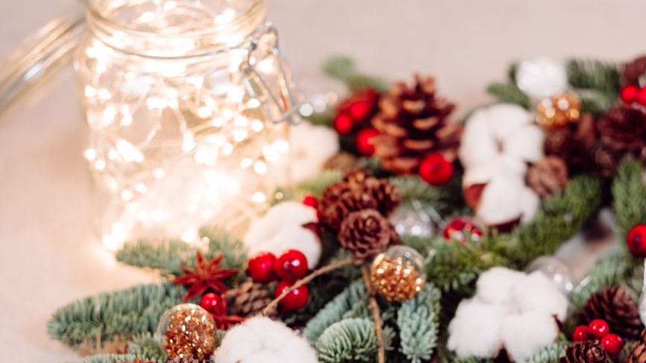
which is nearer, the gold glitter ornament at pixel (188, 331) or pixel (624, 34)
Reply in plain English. That would be the gold glitter ornament at pixel (188, 331).
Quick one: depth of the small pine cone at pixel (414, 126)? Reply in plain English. The camera is 0.703 m from the small pine cone at pixel (414, 126).
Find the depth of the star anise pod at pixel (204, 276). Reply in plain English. 0.606 m, roughly.
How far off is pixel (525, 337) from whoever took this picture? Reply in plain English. It's 0.573 m away.
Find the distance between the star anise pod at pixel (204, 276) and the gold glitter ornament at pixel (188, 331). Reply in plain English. 0.050 m or so.
